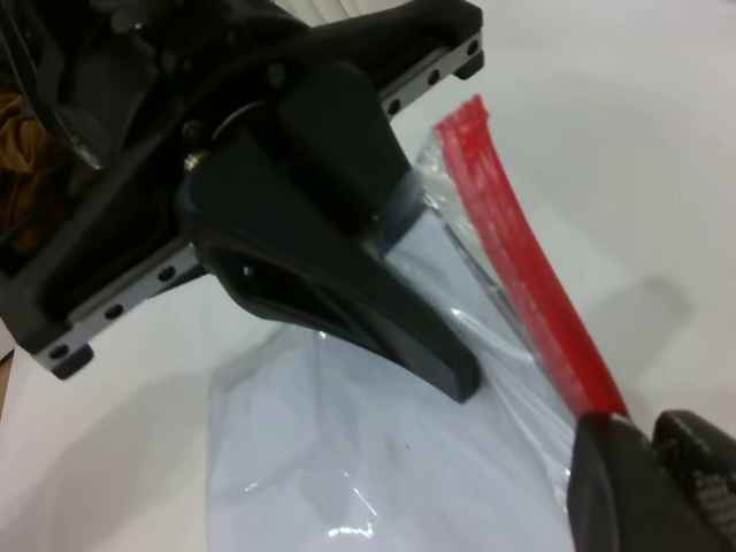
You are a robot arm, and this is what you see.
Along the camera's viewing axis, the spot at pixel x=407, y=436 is 294 mm out.
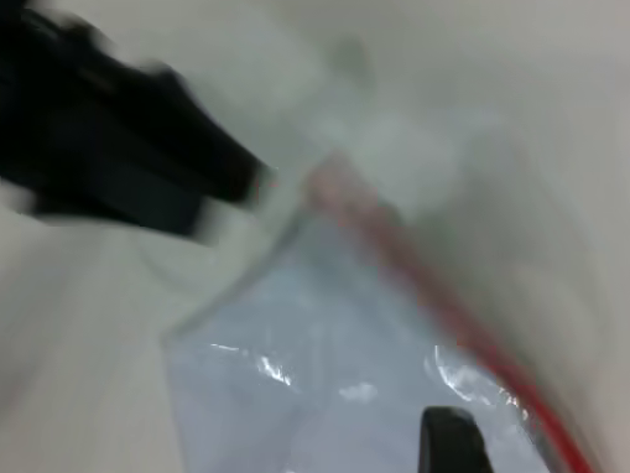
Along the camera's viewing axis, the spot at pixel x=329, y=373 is 425 mm out.
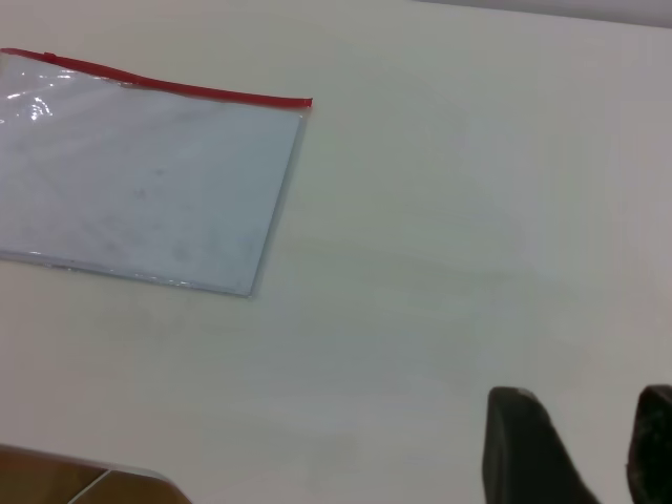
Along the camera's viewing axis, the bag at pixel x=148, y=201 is 591 mm out.
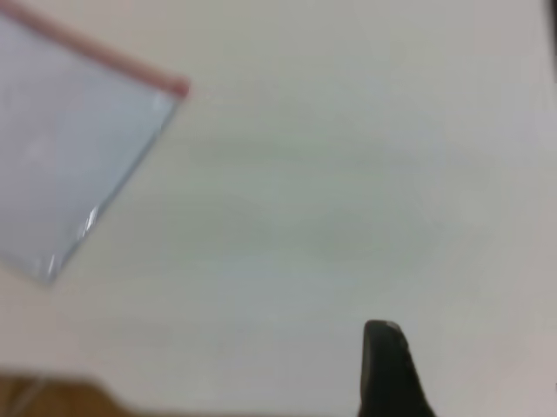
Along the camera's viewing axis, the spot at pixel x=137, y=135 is 545 mm out.
